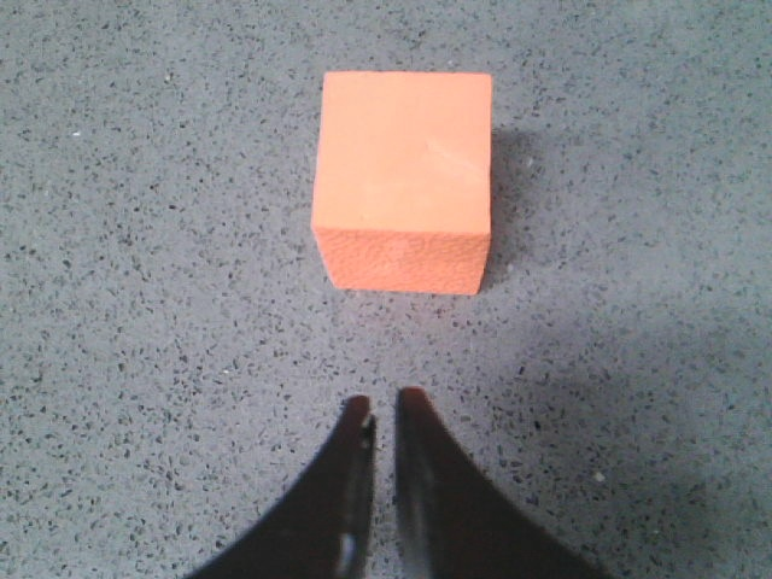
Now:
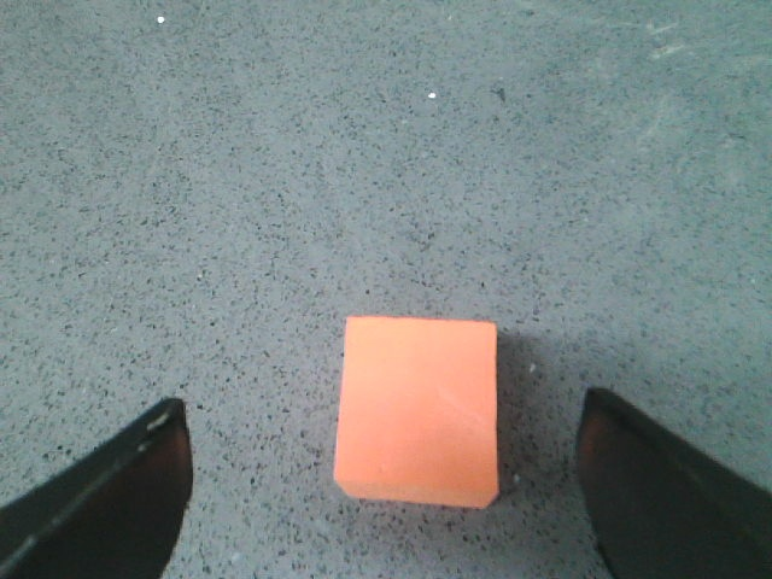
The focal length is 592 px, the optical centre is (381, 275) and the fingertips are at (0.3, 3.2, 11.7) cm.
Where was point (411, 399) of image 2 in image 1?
[397, 150]
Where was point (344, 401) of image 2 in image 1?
[322, 153]
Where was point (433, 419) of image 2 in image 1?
[420, 168]
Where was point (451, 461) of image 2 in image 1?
[440, 208]
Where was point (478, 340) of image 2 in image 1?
[471, 91]
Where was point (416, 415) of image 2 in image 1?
[402, 165]
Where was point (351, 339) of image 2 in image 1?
[329, 94]
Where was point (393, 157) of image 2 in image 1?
out of view
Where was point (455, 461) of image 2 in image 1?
[444, 208]
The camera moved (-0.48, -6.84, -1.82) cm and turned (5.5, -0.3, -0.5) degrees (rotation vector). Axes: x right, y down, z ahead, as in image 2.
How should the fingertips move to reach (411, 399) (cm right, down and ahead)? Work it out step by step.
In image 1: (397, 150)
Lens distortion: small
Without the rotation = (397, 150) rotated by (-5.5, 0.3, 0.5) degrees = (401, 208)
Parallax in y = 208 - 399 = -191 px
Pixels from centre = 208 - 275 = -67 px
Depth = (focal length * move down - pixels from centre * move ahead) / parallax = (592 * (-6.84) - (-67) * (-1.82)) / (-191) = (-4049.28 - 121.94) / (-191) = -4171.22 / (-191) = 21.8 cm
Right of the camera = (x - centre x) * depth / focal length = (411 - 381) * 21.8 / 592 = 1.1 cm
Down from the camera = (y - centre y) * depth / focal length = (399 - 275) * 21.8 / 592 = 4.6 cm
From the fingertips = (right, down, depth) - fingertips = (1.1, 4.6, 21.8) - (0.3, 3.2, 11.7) = (0.8, 1.4, 10.1) cm
Between the fingers? no
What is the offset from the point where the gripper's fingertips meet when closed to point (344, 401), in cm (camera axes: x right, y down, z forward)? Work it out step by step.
In image 1: (322, 153)
Lens distortion: small
Without the rotation = (322, 153) rotated by (-5.5, 0.3, 0.5) degrees = (327, 211)
Parallax in y = 211 - 401 = -190 px
Pixels from centre = 211 - 275 = -64 px
Depth = (focal length * move down - pixels from centre * move ahead) / parallax = (592 * (-6.84) - (-64) * (-1.82)) / (-190) = (-4049.28 - 116.48) / (-190) = -4165.76 / (-190) = 21.9 cm
Right of the camera = (x - centre x) * depth / focal length = (344 - 381) * 21.9 / 592 = -1.4 cm
Down from the camera = (y - centre y) * depth / focal length = (401 - 275) * 21.9 / 592 = 4.7 cm
From the fingertips = (right, down, depth) - fingertips = (-1.4, 4.7, 21.9) - (0.3, 3.2, 11.7) = (-1.7, 1.5, 10.2) cm
Between the fingers? no
